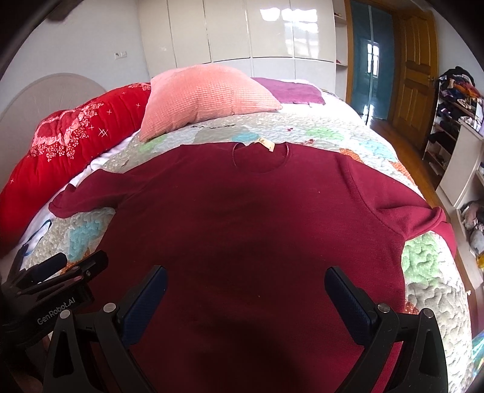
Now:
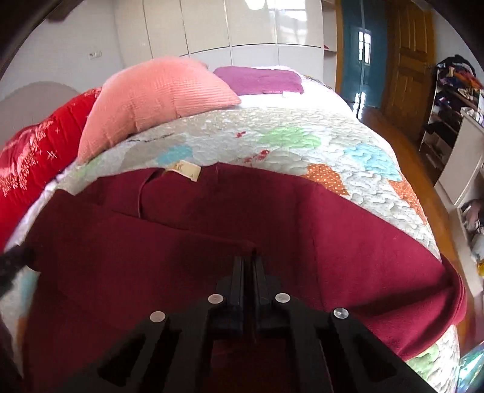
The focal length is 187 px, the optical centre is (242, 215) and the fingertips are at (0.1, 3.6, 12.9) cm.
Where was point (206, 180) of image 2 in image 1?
[279, 151]
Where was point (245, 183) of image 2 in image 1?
[307, 154]
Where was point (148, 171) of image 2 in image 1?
[231, 143]
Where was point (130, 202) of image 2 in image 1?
[226, 159]
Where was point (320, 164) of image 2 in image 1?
[346, 148]
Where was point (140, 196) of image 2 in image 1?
[234, 157]
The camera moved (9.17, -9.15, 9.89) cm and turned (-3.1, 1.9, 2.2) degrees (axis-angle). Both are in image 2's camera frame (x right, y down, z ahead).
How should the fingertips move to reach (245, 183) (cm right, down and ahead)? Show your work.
Match in image 1: (307, 154)
Lens distortion: too large to triangulate
Estimated depth ≈ 19.1 cm
Right of the camera = (x - centre x) * depth / focal length = (245 - 242) * 19.1 / 187 = 0.3 cm
Down from the camera = (y - centre y) * depth / focal length = (183 - 215) * 19.1 / 187 = -3.3 cm
Offset = (right, down, depth) - fingertips = (0.3, -3.3, 19.1) - (0.1, 3.6, 12.9) = (0.2, -6.9, 6.2) cm
Would closing now pinch that exact spot? no
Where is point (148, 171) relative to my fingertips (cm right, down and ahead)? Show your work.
Match in image 1: (231, 143)
Lens distortion: too large to triangulate
Estimated depth ≈ 22.7 cm
Right of the camera ≈ -12.9 cm
Down from the camera ≈ -5.9 cm
Offset = (right, down, depth) - fingertips = (-12.9, -5.9, 22.7) - (0.1, 3.6, 12.9) = (-13.0, -9.5, 9.8) cm
Would closing now pinch that exact spot? no
